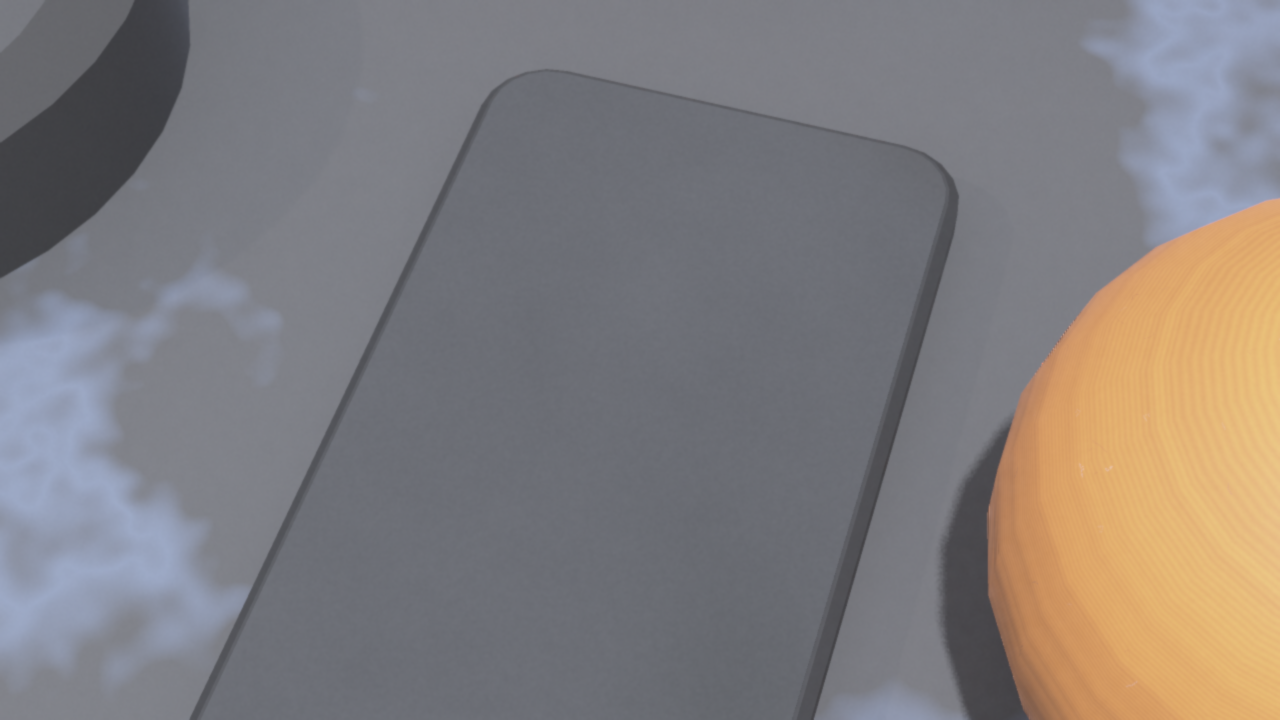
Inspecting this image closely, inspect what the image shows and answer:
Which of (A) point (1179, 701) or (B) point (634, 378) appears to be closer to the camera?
(A) point (1179, 701)

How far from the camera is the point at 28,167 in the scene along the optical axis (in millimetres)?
279

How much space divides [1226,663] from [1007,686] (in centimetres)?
6.5

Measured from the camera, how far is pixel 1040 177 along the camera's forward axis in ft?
0.970

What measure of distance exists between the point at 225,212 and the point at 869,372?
98 millimetres

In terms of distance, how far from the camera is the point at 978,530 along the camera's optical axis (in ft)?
0.862

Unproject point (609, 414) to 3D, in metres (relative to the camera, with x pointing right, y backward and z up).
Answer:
(-0.004, -0.264, -0.007)

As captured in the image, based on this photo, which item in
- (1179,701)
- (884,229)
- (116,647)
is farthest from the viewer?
(884,229)

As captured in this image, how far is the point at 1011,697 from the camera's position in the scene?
9.81 inches

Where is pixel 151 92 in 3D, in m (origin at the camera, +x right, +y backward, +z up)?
(-0.072, -0.298, 0.039)

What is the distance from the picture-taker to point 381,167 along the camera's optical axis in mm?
300

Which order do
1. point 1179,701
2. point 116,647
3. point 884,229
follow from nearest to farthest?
point 1179,701 → point 116,647 → point 884,229

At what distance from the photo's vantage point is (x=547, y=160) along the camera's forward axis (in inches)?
11.38

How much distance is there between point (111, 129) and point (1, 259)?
2.4 centimetres

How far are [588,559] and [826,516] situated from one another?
0.100 feet

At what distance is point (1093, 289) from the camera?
284 mm

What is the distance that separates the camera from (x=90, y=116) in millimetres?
285

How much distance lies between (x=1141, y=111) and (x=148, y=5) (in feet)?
0.482

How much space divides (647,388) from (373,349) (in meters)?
0.037

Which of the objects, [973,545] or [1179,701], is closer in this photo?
[1179,701]

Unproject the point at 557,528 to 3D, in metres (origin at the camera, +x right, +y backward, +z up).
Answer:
(-0.010, -0.255, -0.021)

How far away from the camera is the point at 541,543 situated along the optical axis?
25.4 centimetres
